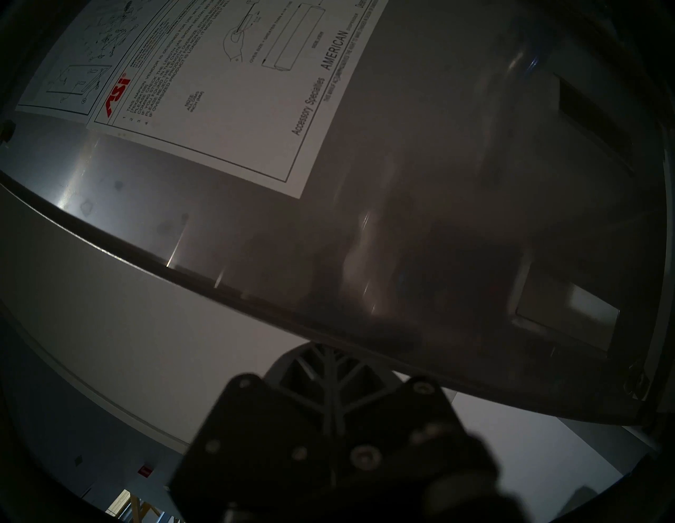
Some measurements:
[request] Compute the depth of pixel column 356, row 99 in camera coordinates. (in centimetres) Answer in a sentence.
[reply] Pixel column 356, row 99 is at a depth of 11.0 cm.
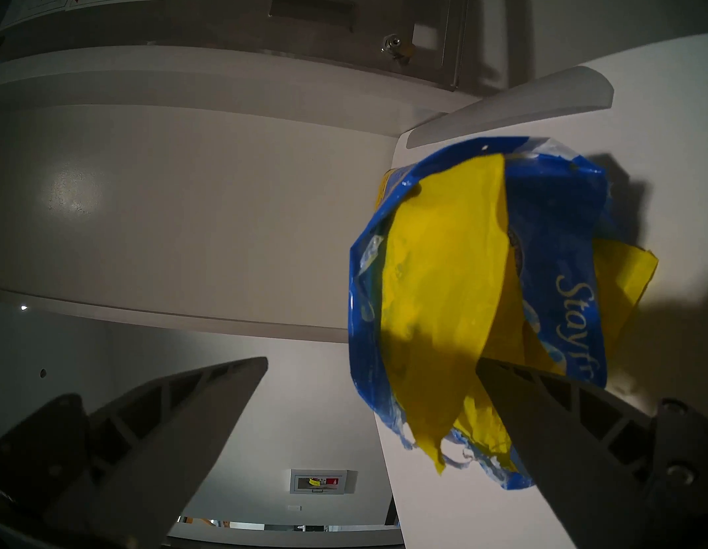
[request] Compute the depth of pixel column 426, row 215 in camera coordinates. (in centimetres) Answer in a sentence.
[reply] Pixel column 426, row 215 is at a depth of 10.3 cm.
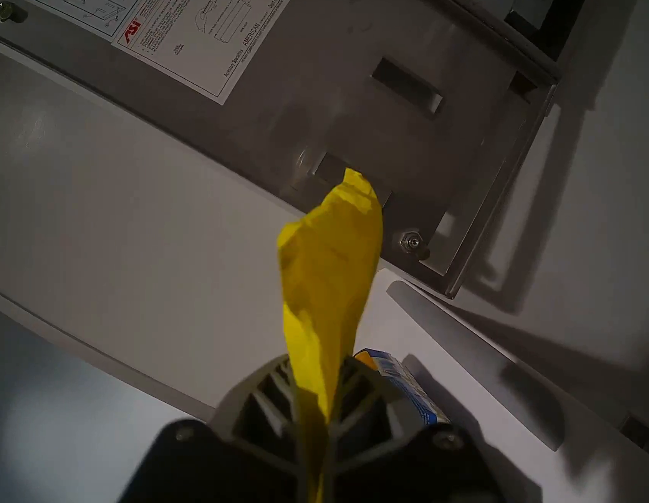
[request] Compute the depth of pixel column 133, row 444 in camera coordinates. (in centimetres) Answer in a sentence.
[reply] Pixel column 133, row 444 is at a depth of 222.6 cm.
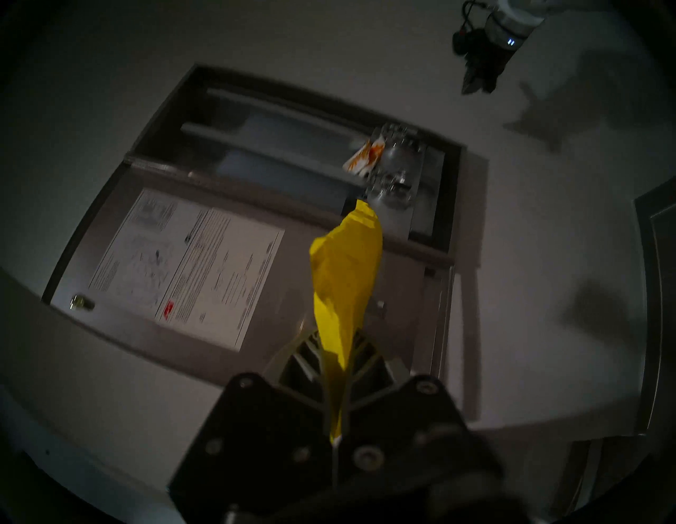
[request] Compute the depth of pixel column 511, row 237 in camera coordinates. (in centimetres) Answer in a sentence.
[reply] Pixel column 511, row 237 is at a depth of 54.3 cm.
